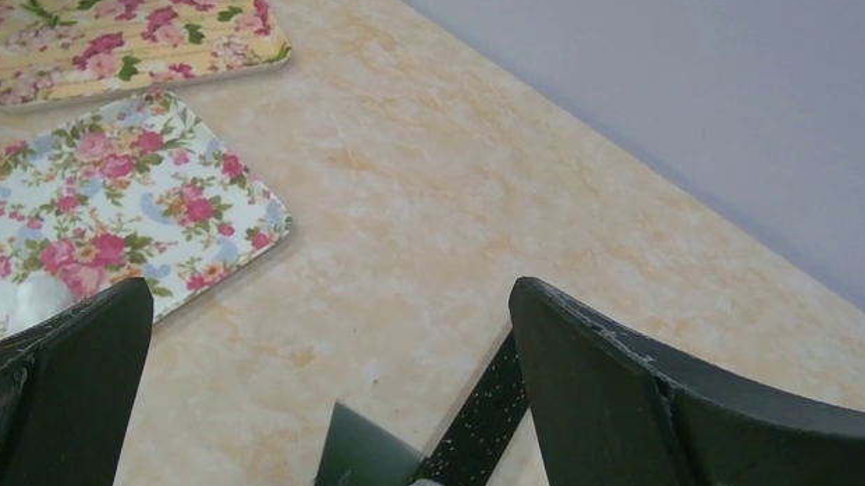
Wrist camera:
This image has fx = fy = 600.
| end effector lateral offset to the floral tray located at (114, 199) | Left 7.6 in |
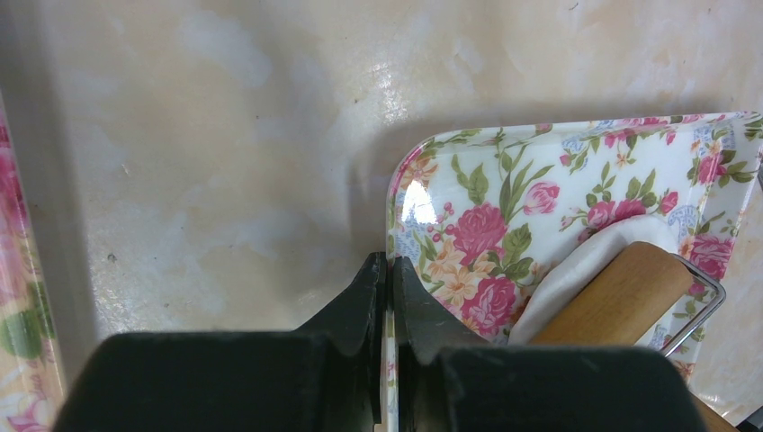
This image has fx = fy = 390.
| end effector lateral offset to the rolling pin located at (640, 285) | Right 4.6 in |
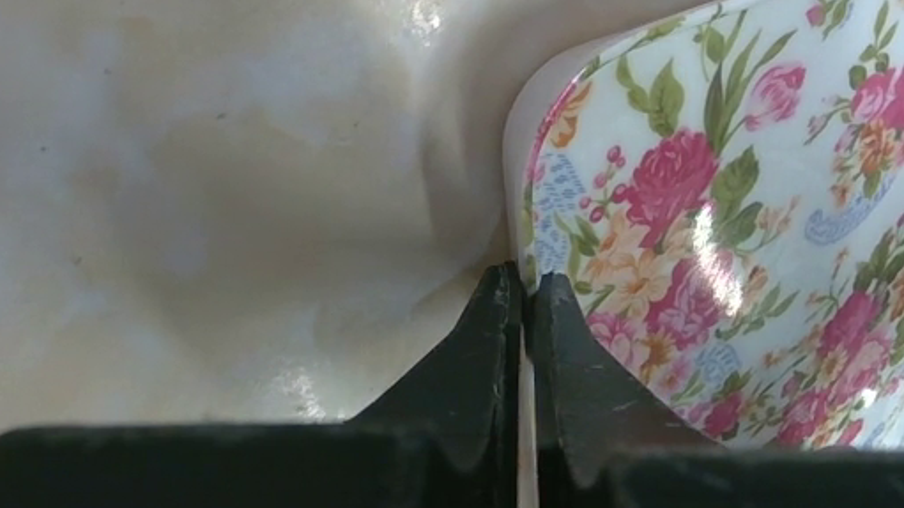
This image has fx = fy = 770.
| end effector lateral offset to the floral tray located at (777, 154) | Right 2.4 in |
